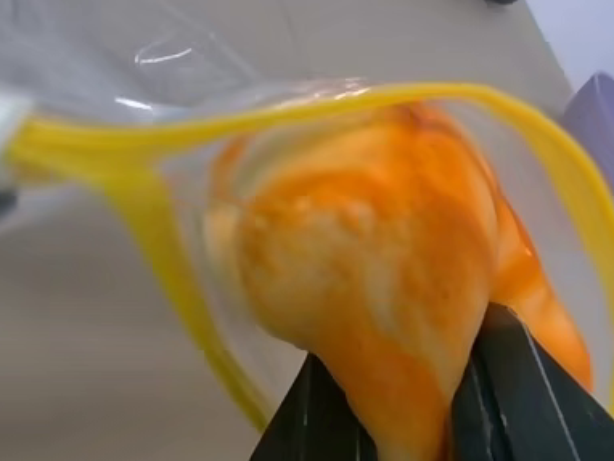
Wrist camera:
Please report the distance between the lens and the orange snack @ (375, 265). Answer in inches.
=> 2.4in from the camera.
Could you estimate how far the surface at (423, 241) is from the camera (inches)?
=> Approximately 2.4in.
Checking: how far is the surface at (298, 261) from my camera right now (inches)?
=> Somewhere near 2.4in.
